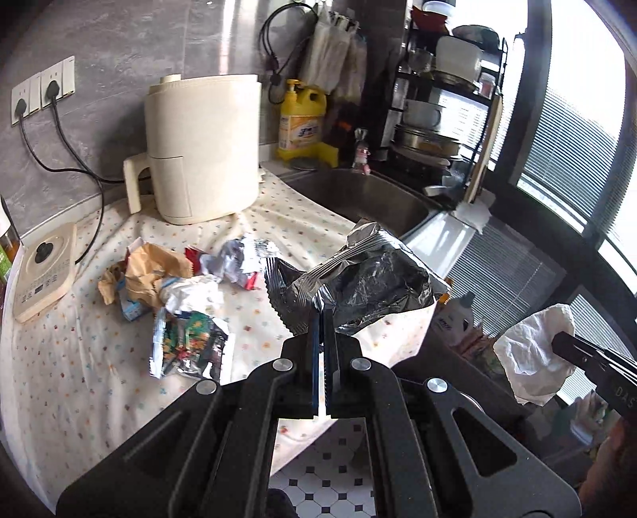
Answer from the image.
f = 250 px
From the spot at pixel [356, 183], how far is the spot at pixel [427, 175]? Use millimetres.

215 millimetres.

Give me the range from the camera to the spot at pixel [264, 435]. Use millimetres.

49 millimetres.

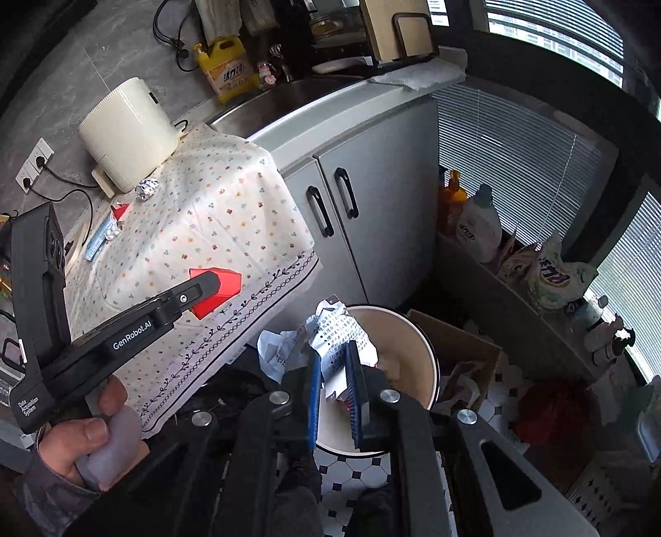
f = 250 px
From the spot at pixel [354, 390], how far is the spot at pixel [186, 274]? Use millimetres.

333 millimetres.

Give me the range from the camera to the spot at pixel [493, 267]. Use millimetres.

688 millimetres.

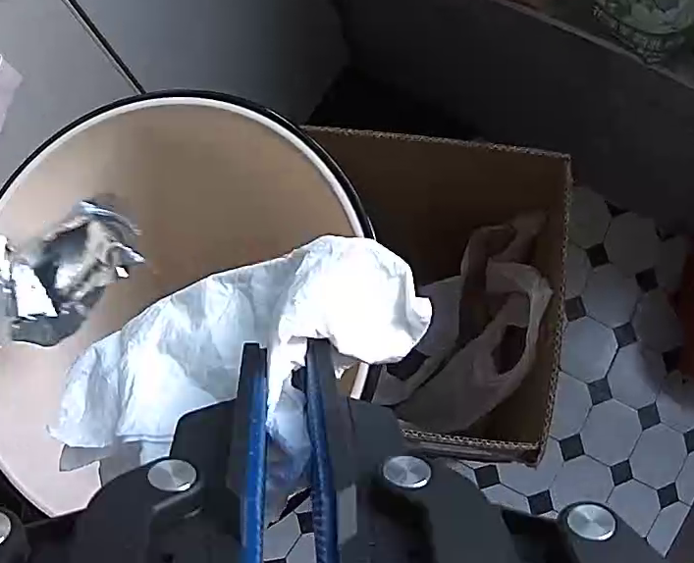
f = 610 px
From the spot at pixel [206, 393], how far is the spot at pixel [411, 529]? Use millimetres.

72 millimetres.

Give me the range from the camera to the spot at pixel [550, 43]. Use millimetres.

694 millimetres.

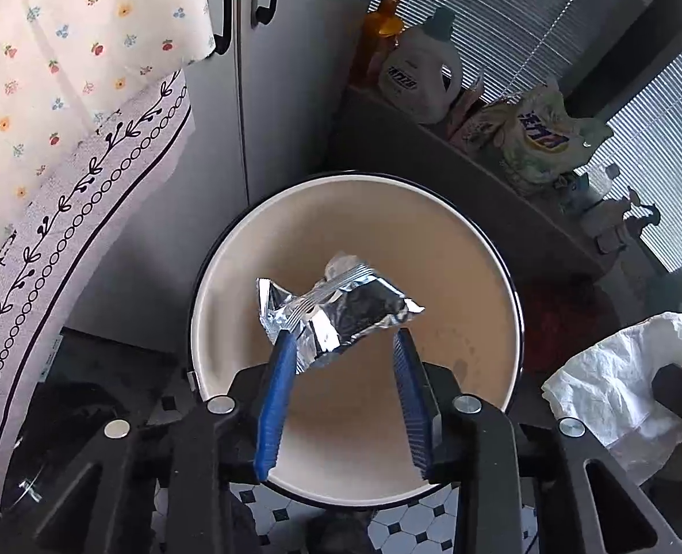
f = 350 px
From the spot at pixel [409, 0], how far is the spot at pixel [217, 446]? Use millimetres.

780 millimetres.

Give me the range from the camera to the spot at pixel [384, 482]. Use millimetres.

230 millimetres.

